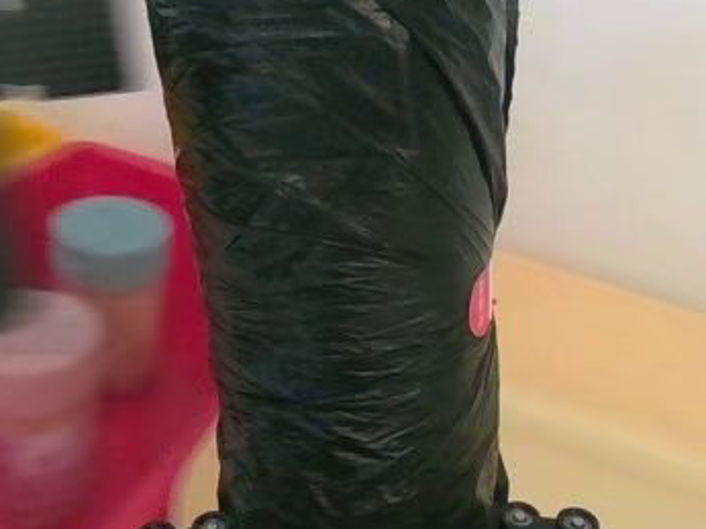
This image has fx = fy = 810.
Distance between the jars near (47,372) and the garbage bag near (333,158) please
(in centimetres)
Approximately 20.1 centimetres.
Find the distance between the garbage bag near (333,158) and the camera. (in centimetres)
Approximately 9.9 centimetres.
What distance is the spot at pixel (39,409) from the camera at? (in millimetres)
Approximately 272 millimetres.
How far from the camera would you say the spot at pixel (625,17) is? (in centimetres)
Approximately 37.2 centimetres.
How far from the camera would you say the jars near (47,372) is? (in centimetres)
Approximately 26.7 centimetres.
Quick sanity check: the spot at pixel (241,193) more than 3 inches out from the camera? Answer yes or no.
Yes.
